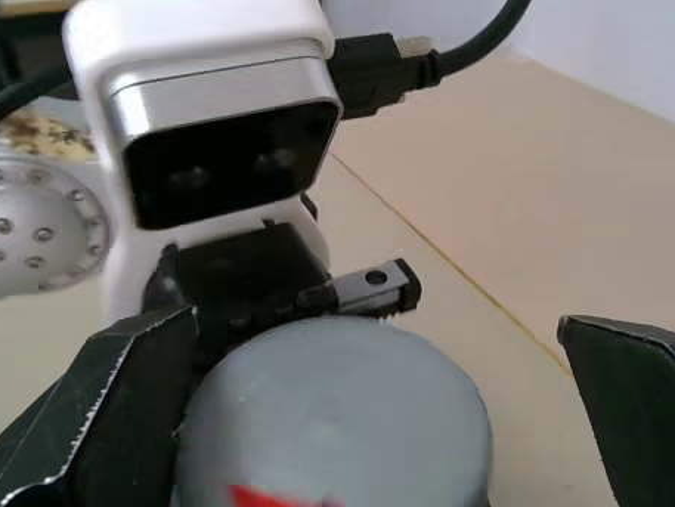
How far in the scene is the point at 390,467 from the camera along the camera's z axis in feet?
0.263

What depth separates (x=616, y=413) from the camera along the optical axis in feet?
0.273

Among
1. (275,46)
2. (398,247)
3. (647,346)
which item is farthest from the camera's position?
(398,247)

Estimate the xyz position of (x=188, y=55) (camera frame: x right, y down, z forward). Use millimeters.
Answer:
(-26, -34, 101)

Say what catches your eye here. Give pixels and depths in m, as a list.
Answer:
- lid (333,429): 0.085 m

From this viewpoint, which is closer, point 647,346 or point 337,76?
point 647,346

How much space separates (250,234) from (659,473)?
100 millimetres

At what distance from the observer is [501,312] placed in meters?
0.402

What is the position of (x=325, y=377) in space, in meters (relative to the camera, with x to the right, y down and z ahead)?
(-0.002, 0.020, 0.093)

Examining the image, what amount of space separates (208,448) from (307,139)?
2.45 inches

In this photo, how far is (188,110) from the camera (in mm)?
101

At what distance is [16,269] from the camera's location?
0.187 m

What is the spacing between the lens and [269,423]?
0.283 feet

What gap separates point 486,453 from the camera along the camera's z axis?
8.5cm

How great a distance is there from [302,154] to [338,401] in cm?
5.5

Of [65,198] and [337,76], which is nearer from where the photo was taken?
[337,76]

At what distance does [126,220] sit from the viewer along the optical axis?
0.128 m
